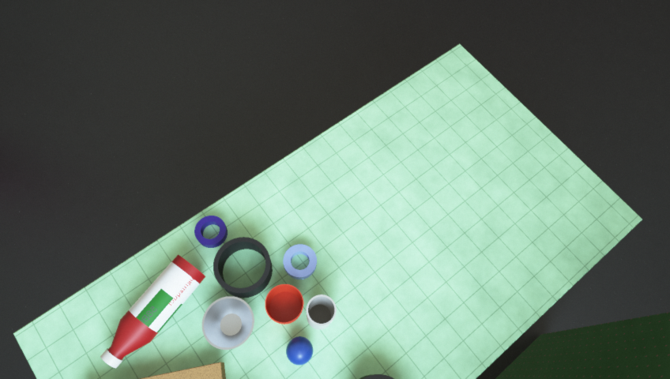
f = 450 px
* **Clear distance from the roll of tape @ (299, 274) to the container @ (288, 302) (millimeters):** 21
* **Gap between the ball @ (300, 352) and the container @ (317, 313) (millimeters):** 20
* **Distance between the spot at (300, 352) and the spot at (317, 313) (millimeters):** 76
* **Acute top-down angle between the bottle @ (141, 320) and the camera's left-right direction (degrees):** 54
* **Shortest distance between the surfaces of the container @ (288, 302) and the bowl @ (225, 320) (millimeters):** 21
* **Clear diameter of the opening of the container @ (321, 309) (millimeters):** 40
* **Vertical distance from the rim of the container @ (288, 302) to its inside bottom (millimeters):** 42
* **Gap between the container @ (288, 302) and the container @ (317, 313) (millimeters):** 6
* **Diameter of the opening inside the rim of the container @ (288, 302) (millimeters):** 58
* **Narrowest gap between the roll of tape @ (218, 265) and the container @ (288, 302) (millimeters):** 17
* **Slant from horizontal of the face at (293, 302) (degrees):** 0
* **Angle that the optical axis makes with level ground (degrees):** 67
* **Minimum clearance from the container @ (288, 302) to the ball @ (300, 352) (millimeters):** 23
